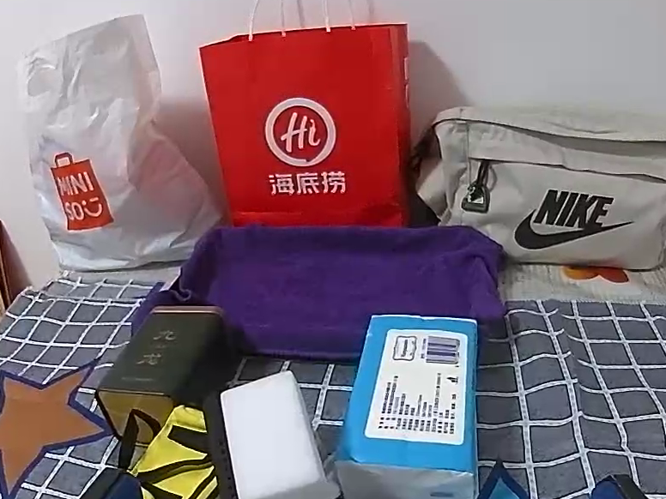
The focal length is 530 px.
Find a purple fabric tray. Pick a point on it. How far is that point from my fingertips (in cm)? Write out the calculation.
Where the fingertips would meet: pixel (370, 469), depth ≈ 12.9 cm
Purple fabric tray: pixel (299, 291), depth ≈ 58.3 cm
Forward = object depth − fingertip depth = 58.3 − 12.9 = 45.4 cm
Right of the fingertips ≈ -7.4 cm
Down from the fingertips ≈ -7.2 cm
Distance = √(forward² + right² + down²) = √(45.4² + (-7.4)² + (-7.2)²) = 46.6 cm
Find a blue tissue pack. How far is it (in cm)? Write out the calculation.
Pixel: (408, 442)
Opposite edges: (346, 412), (476, 418)
Size in the image = √((476 − 346)² + (418 − 412)²) = 130 px
Physical size ≈ 8.7 cm
Distance from the camera = focal length × physical size ÷ size in the image = 530 × 8.7 ÷ 130 = 35.5 cm
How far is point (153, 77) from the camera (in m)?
0.55
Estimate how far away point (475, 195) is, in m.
0.60
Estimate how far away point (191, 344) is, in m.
0.42
